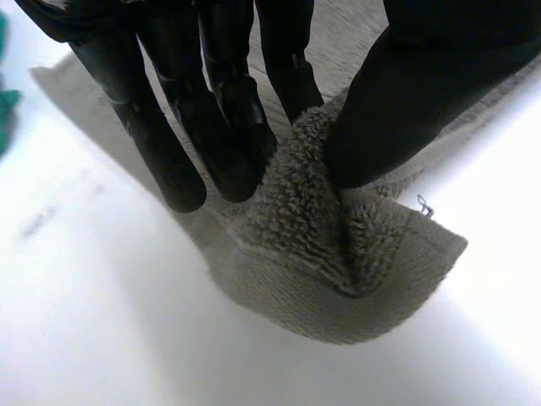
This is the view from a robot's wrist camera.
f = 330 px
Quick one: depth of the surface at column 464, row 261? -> 5.8 in.
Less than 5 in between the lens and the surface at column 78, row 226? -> No.
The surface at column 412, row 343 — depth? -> 5.5 in.
